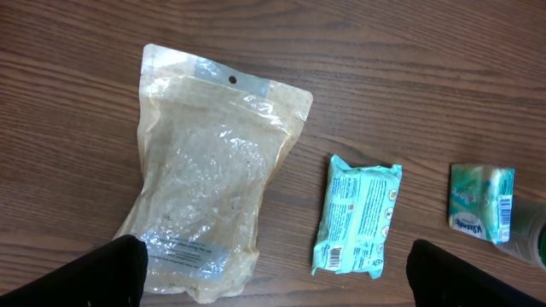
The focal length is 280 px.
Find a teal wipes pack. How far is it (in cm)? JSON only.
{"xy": [363, 187], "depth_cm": 27.5}
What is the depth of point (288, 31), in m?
0.282
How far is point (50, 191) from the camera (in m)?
0.265
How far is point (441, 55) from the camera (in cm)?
30.5
